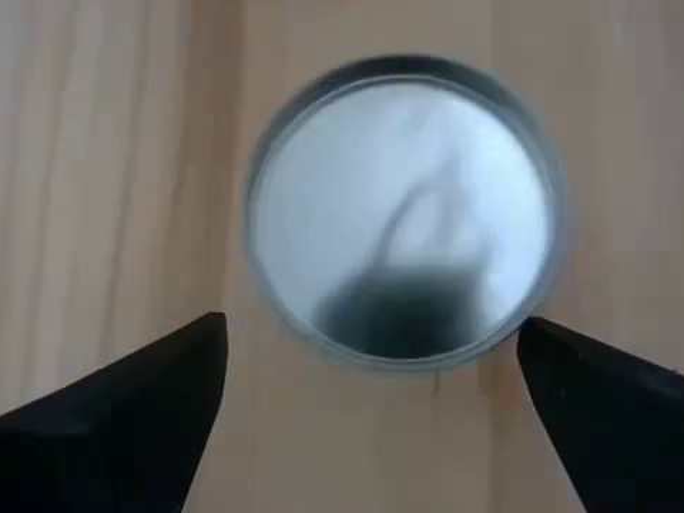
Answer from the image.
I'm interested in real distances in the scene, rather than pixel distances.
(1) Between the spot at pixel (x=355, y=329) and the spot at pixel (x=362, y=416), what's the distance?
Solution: 10.7 cm
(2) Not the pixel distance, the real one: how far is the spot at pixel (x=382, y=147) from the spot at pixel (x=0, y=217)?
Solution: 21.1 cm
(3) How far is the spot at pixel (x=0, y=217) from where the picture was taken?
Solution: 22.0 cm
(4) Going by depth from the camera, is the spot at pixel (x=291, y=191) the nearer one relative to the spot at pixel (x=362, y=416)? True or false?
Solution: true
